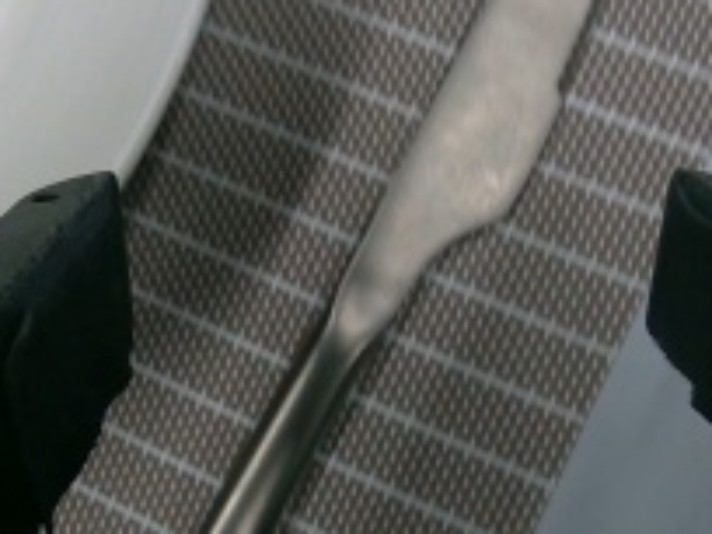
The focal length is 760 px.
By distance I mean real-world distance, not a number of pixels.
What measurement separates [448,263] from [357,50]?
4.3cm

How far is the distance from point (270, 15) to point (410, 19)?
2.6cm

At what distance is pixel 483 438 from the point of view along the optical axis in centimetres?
13.7

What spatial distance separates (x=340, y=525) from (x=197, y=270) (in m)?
0.054

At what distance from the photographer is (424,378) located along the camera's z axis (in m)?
0.139

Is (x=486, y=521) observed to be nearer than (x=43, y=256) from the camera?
No

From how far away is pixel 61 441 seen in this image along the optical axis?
0.080 meters

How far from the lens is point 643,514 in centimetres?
13.5

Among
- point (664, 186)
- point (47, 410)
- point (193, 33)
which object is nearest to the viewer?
point (47, 410)

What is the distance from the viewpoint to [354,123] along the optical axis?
0.457 ft

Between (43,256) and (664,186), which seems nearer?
(43,256)

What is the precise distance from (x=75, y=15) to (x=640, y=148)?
9.9 centimetres

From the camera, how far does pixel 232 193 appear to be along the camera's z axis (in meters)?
0.142

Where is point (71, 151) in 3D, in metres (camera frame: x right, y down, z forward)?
(-0.044, -0.018, 0.116)

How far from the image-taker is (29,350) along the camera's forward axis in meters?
0.074

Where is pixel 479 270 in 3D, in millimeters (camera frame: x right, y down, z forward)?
(22, 1, 137)

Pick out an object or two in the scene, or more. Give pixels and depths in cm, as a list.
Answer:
- knife (438, 204): 13.7 cm

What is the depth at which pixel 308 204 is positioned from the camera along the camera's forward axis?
14.0 cm
